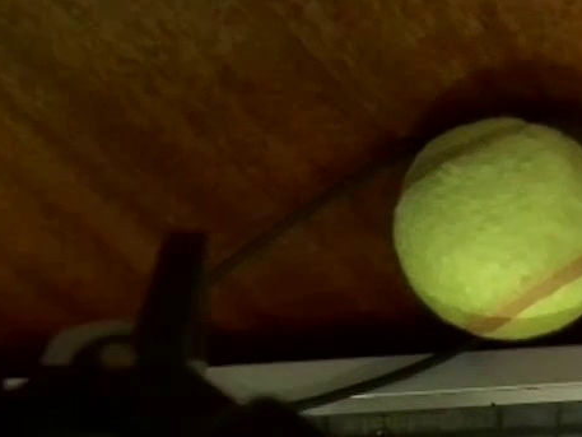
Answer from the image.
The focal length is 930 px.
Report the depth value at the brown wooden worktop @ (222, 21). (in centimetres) ~26.4 centimetres
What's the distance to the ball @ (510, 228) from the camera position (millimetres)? ~246 millimetres
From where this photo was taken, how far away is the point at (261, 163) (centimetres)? ~29.9 centimetres
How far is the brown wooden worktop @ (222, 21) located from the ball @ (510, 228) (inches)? ~3.9 inches
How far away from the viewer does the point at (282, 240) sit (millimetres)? ~321 millimetres
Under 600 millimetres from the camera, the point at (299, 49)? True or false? true
